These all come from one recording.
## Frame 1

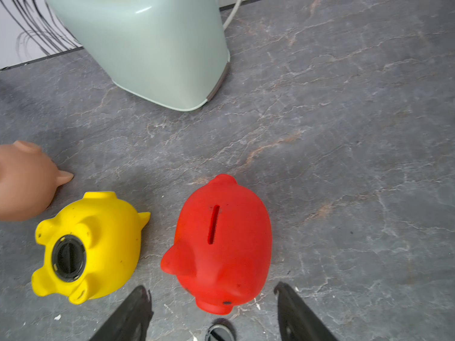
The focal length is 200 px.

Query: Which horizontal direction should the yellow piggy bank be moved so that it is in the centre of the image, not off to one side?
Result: right
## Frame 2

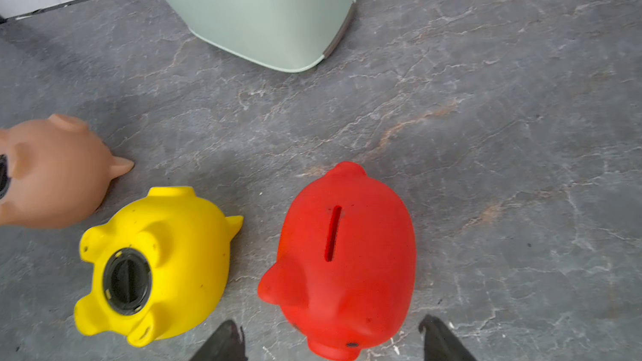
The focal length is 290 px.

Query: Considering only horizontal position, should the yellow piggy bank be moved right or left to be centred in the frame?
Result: right
